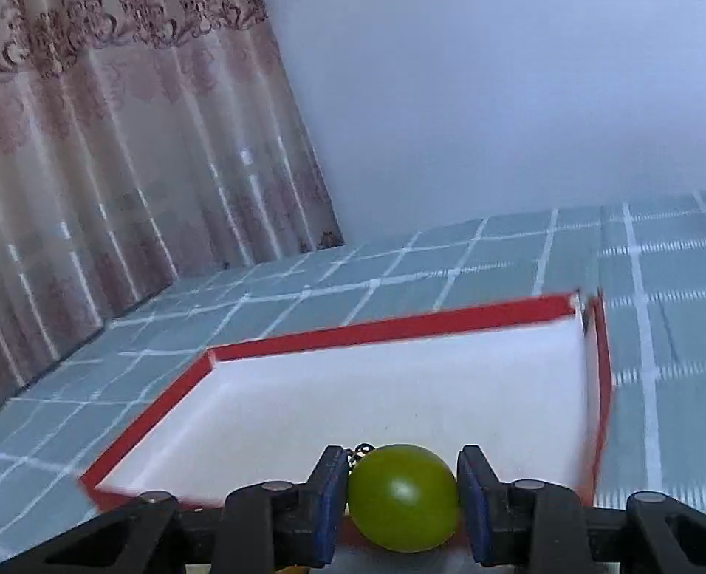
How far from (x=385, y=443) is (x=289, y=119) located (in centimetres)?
128.2

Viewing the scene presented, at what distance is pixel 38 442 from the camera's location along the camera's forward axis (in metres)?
0.49

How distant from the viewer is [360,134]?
1366 millimetres

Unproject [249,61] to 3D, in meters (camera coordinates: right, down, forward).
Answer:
(-0.287, -0.610, 1.394)

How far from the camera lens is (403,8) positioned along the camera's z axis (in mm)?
1142

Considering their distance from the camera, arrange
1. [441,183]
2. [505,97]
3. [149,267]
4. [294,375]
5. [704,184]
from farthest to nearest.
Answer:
[441,183] → [149,267] → [505,97] → [704,184] → [294,375]

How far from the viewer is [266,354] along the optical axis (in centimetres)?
45.5

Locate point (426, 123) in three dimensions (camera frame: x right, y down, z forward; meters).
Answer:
(0.165, -0.382, 1.238)

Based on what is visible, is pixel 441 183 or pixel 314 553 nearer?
pixel 314 553

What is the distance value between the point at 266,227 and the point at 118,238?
1.367 ft

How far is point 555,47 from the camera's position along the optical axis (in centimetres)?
98.0

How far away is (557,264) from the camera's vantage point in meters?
0.49

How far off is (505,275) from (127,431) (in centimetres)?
35.5

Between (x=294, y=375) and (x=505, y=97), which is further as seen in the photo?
(x=505, y=97)

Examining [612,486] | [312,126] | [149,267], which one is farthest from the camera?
[312,126]

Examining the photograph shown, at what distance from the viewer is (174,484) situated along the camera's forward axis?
34.6 centimetres

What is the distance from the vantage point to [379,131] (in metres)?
1.33

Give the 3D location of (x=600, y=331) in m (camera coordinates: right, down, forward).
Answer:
(0.145, 0.025, 0.302)

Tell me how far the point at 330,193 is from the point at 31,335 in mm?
861

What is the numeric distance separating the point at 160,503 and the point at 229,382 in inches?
15.29

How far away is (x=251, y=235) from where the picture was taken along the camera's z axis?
4.692 ft

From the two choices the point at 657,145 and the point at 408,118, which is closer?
the point at 657,145

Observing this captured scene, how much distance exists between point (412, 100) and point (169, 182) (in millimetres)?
587
